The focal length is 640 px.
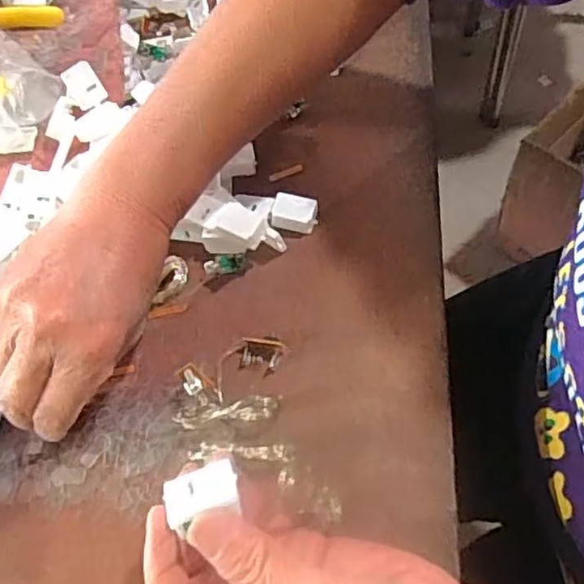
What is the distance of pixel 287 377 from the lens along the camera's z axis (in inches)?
13.29

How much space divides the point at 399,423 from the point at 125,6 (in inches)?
15.80

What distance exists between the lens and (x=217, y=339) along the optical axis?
0.35 meters

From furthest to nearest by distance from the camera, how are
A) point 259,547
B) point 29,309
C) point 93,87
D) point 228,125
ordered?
1. point 93,87
2. point 228,125
3. point 29,309
4. point 259,547

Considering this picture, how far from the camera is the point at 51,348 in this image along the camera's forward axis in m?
0.28

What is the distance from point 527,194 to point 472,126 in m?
0.50

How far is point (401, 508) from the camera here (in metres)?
0.30

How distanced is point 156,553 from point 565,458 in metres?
0.20

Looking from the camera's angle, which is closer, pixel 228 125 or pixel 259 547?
pixel 259 547

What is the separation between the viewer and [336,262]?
0.36 m

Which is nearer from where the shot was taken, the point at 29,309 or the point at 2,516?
the point at 29,309

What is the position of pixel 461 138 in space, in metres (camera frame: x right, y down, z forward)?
(0.383, -0.351, 1.401)

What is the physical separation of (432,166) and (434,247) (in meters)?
0.06

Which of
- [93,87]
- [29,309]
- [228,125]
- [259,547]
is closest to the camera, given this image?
[259,547]

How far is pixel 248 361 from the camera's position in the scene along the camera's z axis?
343mm

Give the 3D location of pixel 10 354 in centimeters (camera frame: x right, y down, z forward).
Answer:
(-12.6, 2.6, 29.2)

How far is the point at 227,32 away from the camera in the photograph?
304 millimetres

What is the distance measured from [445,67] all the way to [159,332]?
115.3 centimetres

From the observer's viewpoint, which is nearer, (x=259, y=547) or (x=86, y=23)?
(x=259, y=547)

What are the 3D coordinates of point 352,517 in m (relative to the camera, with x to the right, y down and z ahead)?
(0.027, 0.099, 0.298)

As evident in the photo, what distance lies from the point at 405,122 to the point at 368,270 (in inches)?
4.51

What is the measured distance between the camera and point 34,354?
28.2 cm

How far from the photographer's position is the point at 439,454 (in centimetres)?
30.9
